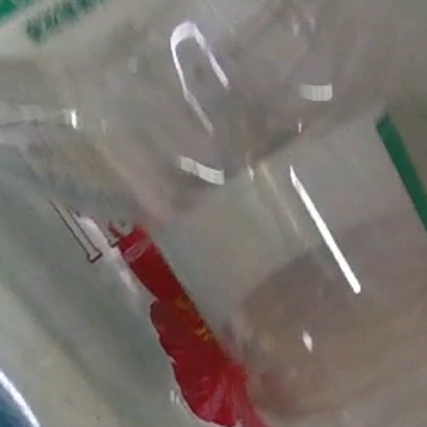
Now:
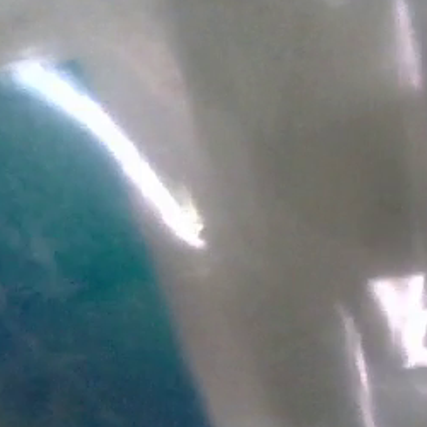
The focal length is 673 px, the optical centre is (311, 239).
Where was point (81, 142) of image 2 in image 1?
out of view
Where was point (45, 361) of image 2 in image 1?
out of view
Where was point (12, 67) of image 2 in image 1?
out of view
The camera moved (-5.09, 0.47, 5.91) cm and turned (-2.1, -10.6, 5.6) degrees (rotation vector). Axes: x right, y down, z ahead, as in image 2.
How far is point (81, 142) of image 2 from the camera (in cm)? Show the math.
Same point in image 1: out of view, so can't triangulate
Estimated depth ≈ 8.5 cm
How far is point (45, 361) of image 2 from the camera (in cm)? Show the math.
Same point in image 1: out of view, so can't triangulate
Estimated depth ≈ 8.5 cm
